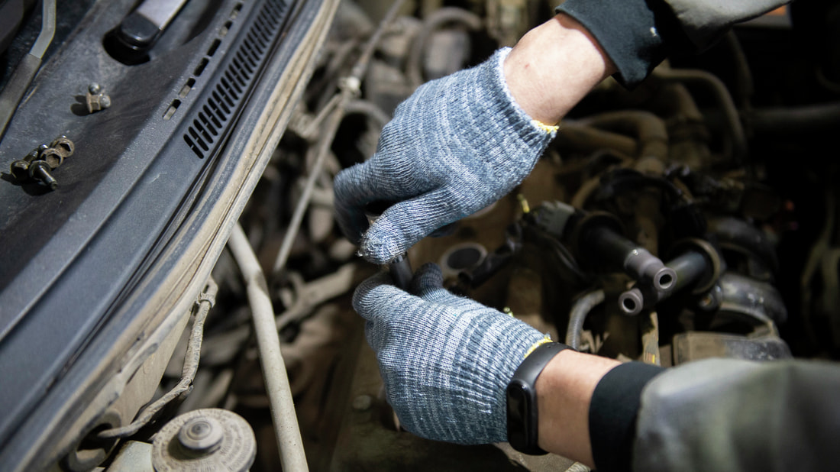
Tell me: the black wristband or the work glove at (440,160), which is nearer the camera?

black wristband

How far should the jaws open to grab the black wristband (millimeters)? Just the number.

17

